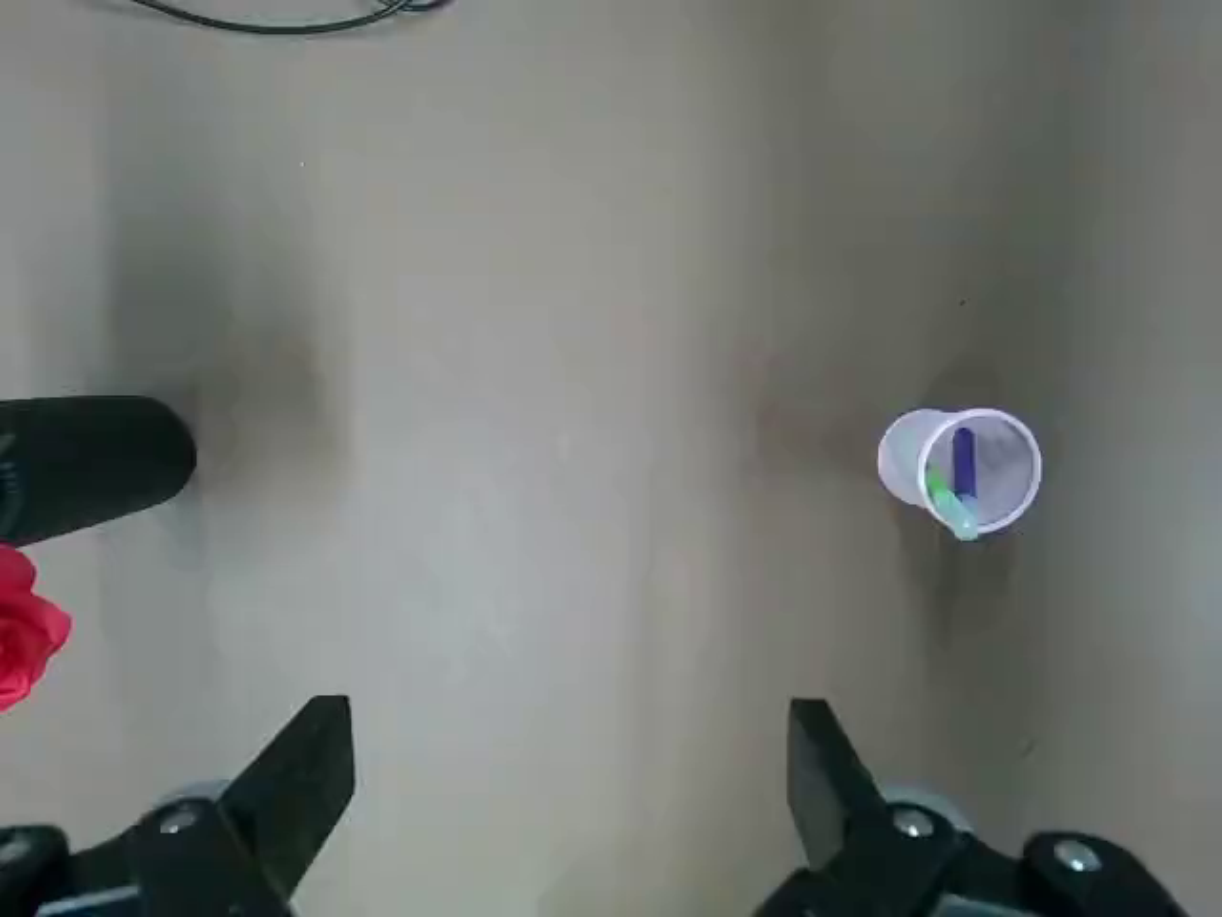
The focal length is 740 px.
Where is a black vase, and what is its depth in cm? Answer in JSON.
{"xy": [90, 459], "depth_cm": 48.3}
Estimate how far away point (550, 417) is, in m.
0.62
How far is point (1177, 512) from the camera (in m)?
0.63
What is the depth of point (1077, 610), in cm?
64.4
